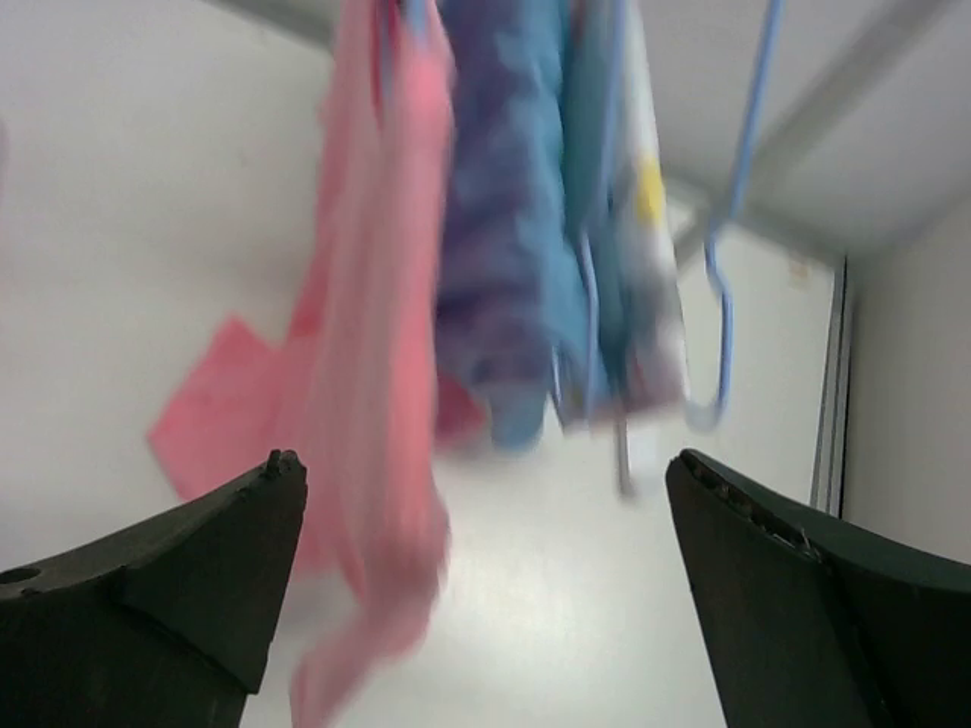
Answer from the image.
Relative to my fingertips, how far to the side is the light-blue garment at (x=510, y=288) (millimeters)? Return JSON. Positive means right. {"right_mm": 11}
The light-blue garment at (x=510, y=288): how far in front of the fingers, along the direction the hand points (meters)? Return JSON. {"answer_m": 0.124}
